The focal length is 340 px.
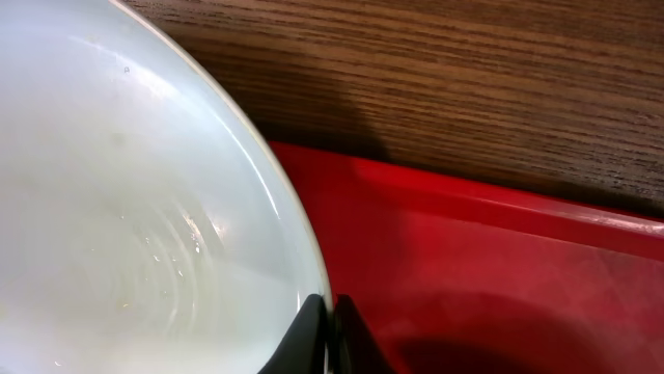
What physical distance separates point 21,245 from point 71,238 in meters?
0.019

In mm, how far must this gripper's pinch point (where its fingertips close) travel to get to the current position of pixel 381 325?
36

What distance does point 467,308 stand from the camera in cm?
11.6

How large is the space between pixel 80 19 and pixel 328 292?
4.18 inches

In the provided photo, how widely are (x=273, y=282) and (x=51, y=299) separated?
0.086 meters

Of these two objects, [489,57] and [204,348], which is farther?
[204,348]

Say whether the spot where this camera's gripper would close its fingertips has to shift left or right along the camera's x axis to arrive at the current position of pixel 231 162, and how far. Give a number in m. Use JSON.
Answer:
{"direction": "left", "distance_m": 0.030}

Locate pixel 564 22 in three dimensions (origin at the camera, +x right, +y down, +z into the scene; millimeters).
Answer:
(67, -47, 95)

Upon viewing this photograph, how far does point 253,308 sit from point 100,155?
0.233ft

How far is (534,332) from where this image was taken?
115mm

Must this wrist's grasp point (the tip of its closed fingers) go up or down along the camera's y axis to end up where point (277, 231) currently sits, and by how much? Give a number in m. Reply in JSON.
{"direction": "up", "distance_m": 0.020}

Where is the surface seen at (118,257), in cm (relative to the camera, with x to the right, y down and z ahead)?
(-7.4, 2.5, 11.7)

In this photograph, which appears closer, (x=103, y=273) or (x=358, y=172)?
(x=358, y=172)

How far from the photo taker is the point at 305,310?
0.080 metres

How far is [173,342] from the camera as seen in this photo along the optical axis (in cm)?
12.2

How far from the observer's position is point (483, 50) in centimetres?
9.9

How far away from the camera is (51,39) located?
99 mm

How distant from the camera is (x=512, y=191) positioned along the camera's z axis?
0.313ft

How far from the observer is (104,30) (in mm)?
97

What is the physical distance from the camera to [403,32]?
10.0cm

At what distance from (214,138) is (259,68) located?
0.088 ft

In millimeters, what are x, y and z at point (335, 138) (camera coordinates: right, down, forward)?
(2, -15, 110)

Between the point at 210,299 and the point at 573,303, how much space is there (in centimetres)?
12.3

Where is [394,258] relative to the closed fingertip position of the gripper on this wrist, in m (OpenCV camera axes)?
(0.023, -0.010, 0.020)

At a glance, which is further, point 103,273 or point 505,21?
point 103,273
